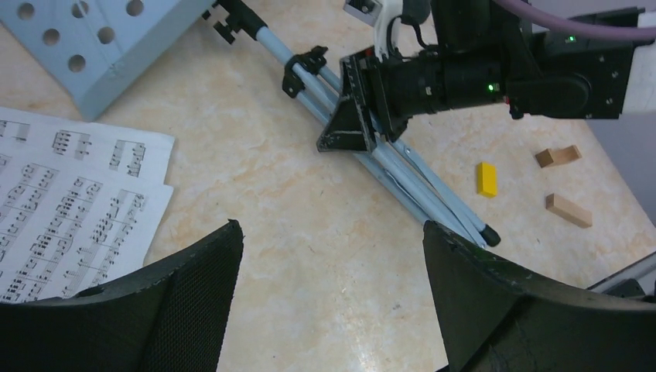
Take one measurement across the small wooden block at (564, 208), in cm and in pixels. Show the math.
Real size ~ 8.0 cm
Opposite edges: (546, 199), (592, 222)
Apparent size = sqrt((592 - 546)**2 + (222 - 199)**2) = 51 px
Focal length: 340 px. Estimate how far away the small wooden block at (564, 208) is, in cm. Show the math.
Distance = focal length * real size / apparent size = 340 * 8.0 / 51 = 53.3 cm
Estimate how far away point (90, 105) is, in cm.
34.9
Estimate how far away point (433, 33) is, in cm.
61.2
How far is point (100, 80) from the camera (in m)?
0.341
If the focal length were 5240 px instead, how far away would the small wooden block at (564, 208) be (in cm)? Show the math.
Distance = focal length * real size / apparent size = 5240 * 8.0 / 51 = 822.0 cm
